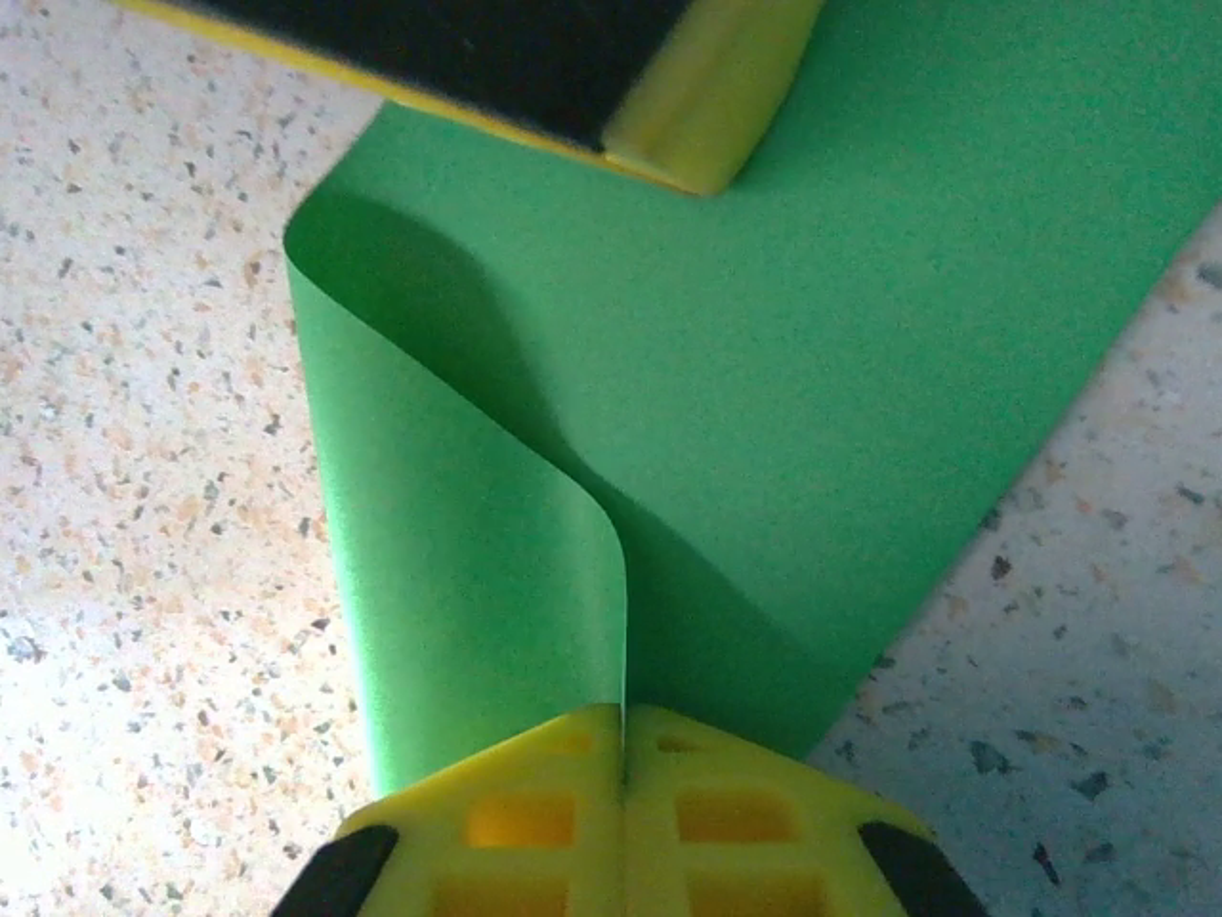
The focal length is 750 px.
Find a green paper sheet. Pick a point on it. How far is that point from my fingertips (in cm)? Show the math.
Where the fingertips would meet: pixel (624, 744), depth ≈ 9.3 cm
Green paper sheet: pixel (673, 440), depth ≈ 9.1 cm
Forward = object depth - fingertip depth = 9.1 - 9.3 = -0.2 cm
Right of the fingertips ≈ 0.6 cm
Down from the fingertips ≈ -3.8 cm
Straight-line distance = √(forward² + right² + down²) = √((-0.2)² + 0.6² + (-3.8)²) = 3.9 cm
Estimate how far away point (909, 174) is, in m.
0.081
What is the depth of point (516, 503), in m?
0.098
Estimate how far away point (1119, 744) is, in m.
0.077
